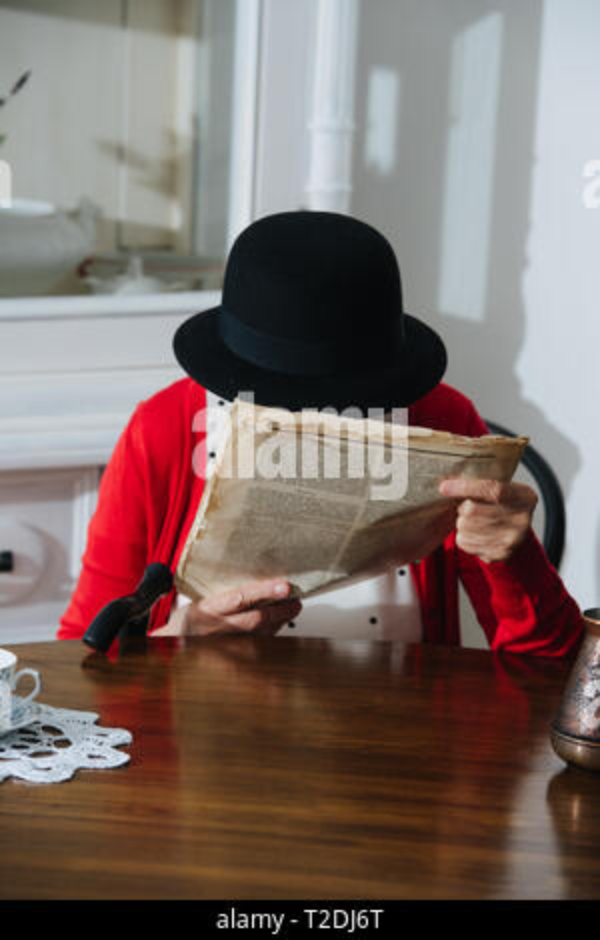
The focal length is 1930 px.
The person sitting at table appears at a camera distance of 2.02 m.
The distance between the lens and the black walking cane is 1.99 m.
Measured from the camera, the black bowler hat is 2.02 m away.
